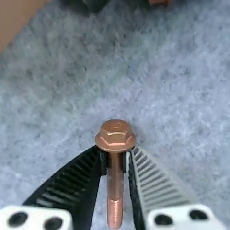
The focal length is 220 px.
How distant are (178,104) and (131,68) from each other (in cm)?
3.2

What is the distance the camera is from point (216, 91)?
11.2 cm

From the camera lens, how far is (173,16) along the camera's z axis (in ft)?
0.33

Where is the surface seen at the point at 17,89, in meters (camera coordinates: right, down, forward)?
(-0.053, -0.014, 0.120)

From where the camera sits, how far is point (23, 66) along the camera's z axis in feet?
0.38

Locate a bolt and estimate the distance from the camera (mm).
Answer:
(116, 139), 108 mm

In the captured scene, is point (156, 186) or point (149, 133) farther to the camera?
point (149, 133)

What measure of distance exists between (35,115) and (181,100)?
0.08 m

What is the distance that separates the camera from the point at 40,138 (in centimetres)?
13.0

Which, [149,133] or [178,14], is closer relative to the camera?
[178,14]

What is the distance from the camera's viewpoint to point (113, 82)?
11.5cm

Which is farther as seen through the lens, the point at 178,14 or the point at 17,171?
the point at 17,171

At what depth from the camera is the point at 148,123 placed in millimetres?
122

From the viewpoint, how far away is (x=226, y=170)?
0.424 ft

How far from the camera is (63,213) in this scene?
2.90 inches

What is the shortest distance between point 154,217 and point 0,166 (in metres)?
0.11

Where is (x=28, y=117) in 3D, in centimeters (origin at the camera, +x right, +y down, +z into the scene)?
(-5.0, 0.1, 12.5)

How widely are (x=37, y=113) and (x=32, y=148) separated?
0.02 meters
